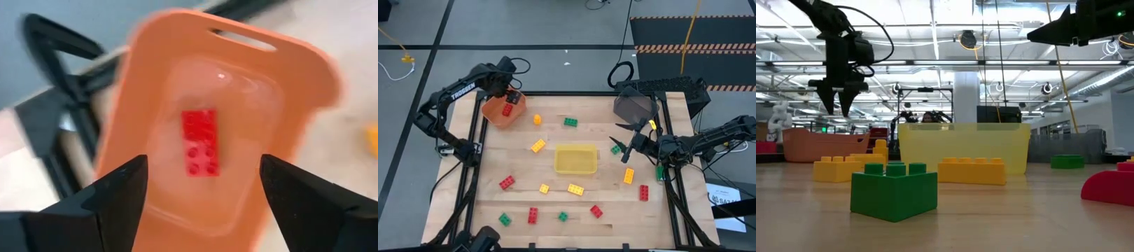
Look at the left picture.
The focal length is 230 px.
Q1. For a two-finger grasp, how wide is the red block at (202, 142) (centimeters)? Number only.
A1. 3.0

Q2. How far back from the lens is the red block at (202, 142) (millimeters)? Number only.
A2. 207

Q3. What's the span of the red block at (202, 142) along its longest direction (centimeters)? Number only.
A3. 6.3

